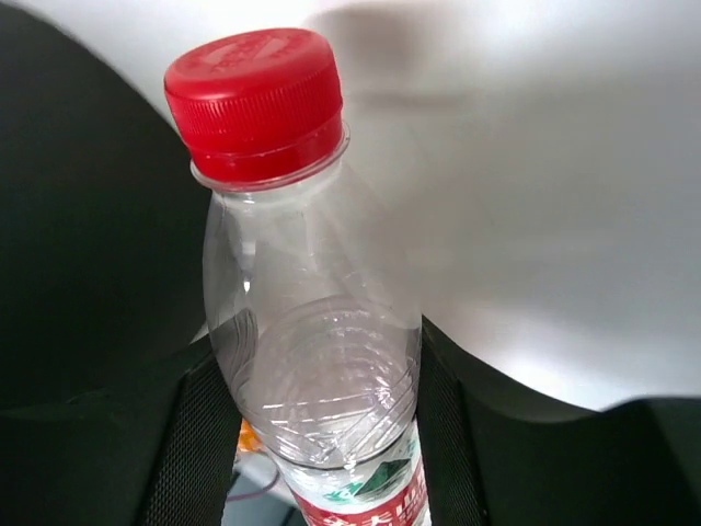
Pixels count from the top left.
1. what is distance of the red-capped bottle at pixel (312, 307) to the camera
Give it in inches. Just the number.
3.6
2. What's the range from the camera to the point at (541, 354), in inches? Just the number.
6.9
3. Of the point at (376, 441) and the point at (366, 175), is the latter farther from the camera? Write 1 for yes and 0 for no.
1
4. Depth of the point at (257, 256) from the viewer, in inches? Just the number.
3.5
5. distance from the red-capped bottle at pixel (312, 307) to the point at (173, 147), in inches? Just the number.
4.9
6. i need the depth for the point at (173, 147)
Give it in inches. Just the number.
7.0
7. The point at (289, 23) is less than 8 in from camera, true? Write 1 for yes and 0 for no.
1
